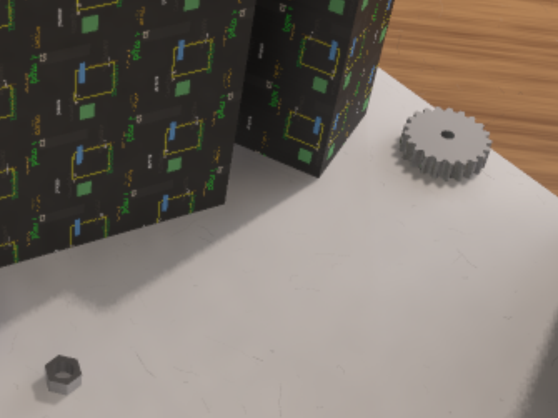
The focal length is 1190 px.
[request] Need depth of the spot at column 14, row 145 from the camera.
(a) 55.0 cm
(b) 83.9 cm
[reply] a
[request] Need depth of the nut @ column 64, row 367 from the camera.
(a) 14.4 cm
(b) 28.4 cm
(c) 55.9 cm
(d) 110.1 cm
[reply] c
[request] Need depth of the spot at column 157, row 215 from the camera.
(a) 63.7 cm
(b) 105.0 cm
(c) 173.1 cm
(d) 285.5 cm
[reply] a
